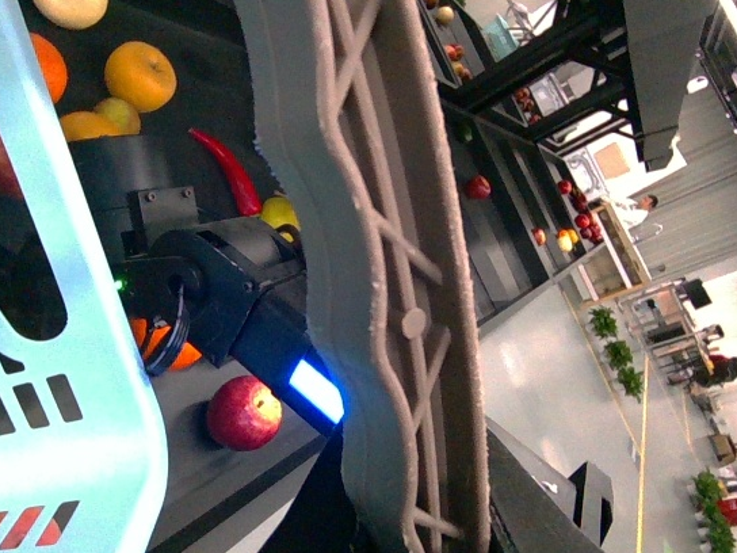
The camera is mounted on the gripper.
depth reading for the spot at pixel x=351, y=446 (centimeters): 6.6
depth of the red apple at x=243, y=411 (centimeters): 54.6
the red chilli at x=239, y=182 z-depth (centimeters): 75.0
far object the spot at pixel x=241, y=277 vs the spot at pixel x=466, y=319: spot at pixel x=241, y=277
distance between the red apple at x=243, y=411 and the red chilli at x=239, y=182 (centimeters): 34.1
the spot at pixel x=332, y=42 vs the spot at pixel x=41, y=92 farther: spot at pixel x=41, y=92
